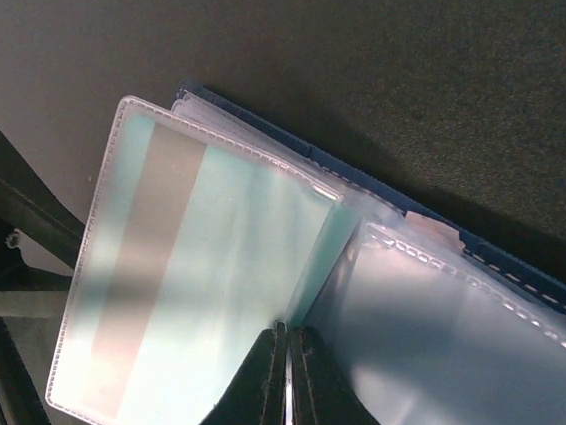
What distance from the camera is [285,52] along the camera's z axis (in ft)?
0.35

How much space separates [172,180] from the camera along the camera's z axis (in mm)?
91

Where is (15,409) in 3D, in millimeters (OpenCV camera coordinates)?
(-169, 124, 243)

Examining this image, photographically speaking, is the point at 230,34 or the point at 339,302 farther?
the point at 230,34

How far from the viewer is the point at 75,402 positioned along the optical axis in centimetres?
11.0

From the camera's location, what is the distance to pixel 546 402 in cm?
6.7

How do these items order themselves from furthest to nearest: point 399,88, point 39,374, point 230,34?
1. point 39,374
2. point 230,34
3. point 399,88

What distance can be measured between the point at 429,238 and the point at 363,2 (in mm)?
57

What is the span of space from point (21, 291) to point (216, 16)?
0.359 ft

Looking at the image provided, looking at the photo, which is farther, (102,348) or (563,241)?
(102,348)

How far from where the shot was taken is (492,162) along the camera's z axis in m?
0.07

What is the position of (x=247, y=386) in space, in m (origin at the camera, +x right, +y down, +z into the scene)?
(-0.006, 0.029, 0.064)

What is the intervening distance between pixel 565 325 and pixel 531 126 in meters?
0.04

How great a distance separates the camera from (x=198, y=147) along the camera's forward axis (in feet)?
0.29

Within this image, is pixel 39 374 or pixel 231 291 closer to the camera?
pixel 231 291

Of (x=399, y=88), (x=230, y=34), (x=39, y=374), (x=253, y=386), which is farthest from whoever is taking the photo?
(x=39, y=374)

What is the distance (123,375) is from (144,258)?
3.4 centimetres

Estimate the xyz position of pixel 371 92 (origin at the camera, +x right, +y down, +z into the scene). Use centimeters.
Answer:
(2.0, -2.8, 9.0)

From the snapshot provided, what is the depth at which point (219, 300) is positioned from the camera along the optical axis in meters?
0.09

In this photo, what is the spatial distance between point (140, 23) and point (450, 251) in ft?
0.46

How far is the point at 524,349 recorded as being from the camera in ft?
0.23

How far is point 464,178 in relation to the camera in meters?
0.08
